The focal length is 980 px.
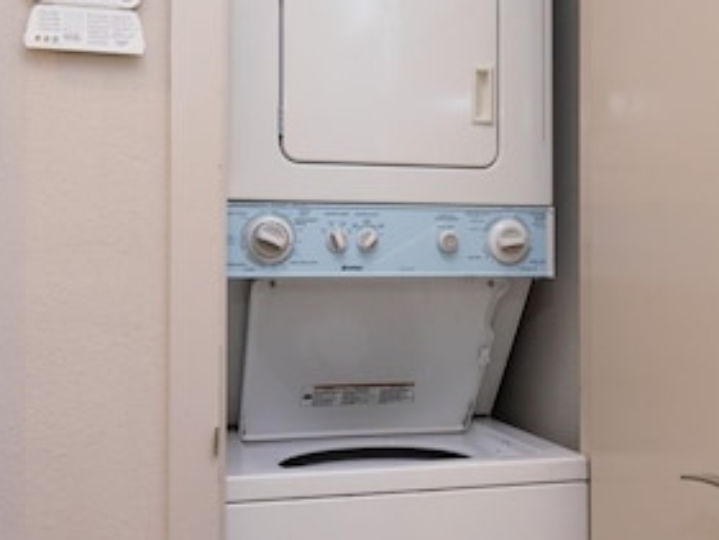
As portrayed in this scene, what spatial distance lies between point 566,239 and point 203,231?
2.85 ft

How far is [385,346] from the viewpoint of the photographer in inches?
77.6

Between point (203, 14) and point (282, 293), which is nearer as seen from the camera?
point (203, 14)

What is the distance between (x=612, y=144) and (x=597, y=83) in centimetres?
13

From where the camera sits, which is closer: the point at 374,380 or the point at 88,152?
the point at 88,152

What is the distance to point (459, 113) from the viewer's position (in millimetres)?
1813

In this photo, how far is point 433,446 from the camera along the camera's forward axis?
6.37ft

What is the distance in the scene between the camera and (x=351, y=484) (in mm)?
1588

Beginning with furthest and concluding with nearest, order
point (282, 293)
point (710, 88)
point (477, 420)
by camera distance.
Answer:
point (477, 420)
point (282, 293)
point (710, 88)

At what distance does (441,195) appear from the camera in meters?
1.81

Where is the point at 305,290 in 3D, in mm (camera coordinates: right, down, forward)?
(-98, 38, 1861)

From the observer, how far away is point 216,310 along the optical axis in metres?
1.43

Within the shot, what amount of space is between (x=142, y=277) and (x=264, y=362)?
1.86 ft

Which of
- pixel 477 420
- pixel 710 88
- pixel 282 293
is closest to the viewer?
pixel 710 88

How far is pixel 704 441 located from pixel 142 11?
976mm

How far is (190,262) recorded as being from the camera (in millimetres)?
1420

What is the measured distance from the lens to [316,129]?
176cm

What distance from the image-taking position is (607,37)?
1566mm

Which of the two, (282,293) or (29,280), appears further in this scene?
(282,293)

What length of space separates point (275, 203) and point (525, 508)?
2.25 ft

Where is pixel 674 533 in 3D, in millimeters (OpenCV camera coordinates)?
(440, 367, 1334)

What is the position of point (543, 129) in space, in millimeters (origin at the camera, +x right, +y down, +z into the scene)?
(355, -270, 1848)

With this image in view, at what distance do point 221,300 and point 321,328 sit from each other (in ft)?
1.67
